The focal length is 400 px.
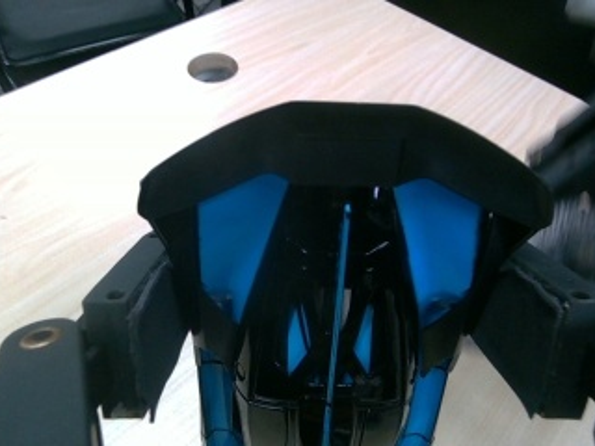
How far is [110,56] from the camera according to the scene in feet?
1.270

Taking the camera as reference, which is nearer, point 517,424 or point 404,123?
point 404,123

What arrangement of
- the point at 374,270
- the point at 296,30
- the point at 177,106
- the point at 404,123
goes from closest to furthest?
1. the point at 404,123
2. the point at 374,270
3. the point at 177,106
4. the point at 296,30

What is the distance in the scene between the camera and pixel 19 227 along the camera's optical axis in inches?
10.64

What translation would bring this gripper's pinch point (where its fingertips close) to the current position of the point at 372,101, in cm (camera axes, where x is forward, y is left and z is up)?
(27.0, -6.4, 12.2)

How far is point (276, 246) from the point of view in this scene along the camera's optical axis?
0.079m

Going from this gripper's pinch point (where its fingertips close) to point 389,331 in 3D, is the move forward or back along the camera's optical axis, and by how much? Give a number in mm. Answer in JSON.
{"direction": "back", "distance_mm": 30}

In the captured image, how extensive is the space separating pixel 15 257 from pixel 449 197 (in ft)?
0.931

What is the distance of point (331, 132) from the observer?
0.062 metres

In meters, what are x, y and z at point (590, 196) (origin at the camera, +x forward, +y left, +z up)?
(0.177, -0.126, 0.012)

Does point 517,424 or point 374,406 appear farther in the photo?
point 517,424

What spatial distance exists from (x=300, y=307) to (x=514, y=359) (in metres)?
0.039

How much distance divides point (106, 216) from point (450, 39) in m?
0.409

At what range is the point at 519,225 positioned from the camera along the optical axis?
2.91 inches

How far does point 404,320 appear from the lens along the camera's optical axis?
0.081 meters

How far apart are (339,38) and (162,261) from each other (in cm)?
42.4

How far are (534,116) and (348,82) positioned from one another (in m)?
0.181

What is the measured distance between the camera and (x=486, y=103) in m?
0.396

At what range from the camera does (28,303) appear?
241 mm

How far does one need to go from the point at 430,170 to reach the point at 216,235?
0.040 meters

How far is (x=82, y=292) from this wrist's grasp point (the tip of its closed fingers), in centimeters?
20.0

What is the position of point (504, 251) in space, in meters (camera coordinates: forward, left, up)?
(0.076, -0.039, -0.005)

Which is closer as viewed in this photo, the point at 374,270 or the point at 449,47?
the point at 374,270

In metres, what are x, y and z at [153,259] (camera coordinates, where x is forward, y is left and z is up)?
(0.077, 0.028, -0.007)

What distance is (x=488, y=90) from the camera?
409 mm

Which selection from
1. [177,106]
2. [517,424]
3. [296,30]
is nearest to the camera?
[517,424]

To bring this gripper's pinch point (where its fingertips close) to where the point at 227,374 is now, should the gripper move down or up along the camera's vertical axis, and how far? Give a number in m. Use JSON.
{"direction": "down", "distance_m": 0.025}
